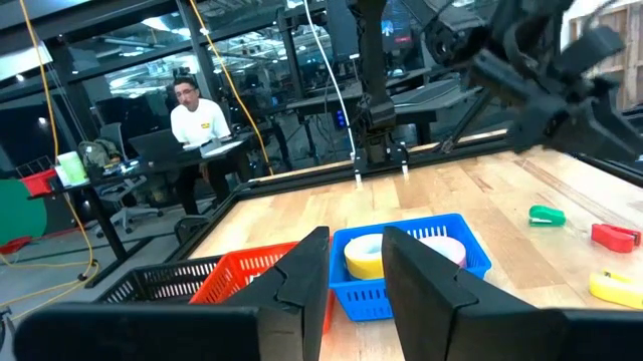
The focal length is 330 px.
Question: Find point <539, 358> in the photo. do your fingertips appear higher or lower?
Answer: higher

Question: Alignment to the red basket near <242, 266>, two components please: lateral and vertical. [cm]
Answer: left by 12.0 cm, down by 19.4 cm

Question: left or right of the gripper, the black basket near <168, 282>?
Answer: left

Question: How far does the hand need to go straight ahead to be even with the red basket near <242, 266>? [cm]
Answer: 27.1 cm

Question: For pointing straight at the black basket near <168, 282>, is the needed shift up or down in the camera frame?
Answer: down

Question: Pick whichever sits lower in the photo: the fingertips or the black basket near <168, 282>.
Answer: the black basket near <168, 282>

